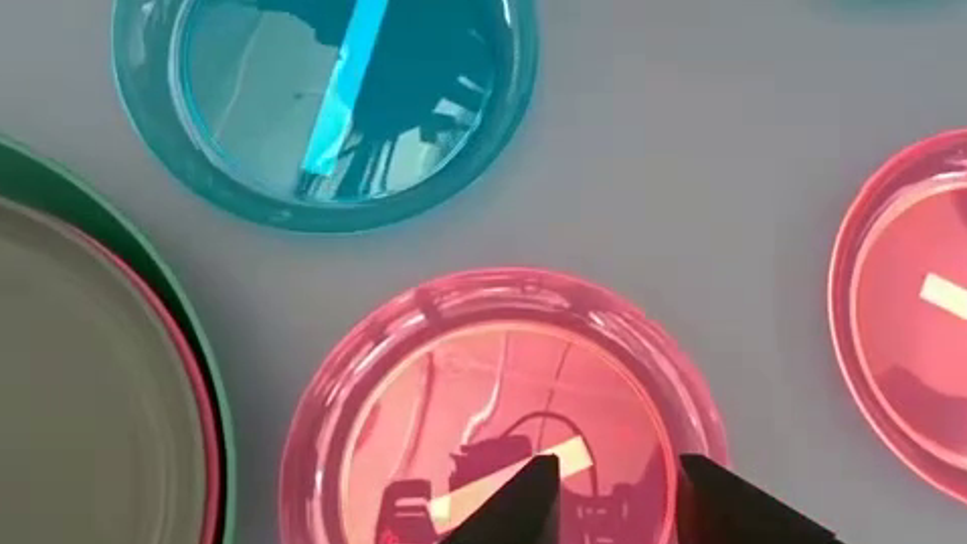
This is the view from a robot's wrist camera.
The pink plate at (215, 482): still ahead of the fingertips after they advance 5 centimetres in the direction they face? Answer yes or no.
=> Yes.
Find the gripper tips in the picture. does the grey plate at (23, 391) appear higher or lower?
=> In the picture, the grey plate at (23, 391) appears higher than the gripper tips.
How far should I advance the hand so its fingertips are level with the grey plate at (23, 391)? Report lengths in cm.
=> I'd say 8.7 centimetres.
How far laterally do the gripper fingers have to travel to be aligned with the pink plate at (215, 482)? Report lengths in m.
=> 0.113 metres left, approximately.
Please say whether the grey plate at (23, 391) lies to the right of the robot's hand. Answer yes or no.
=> No.
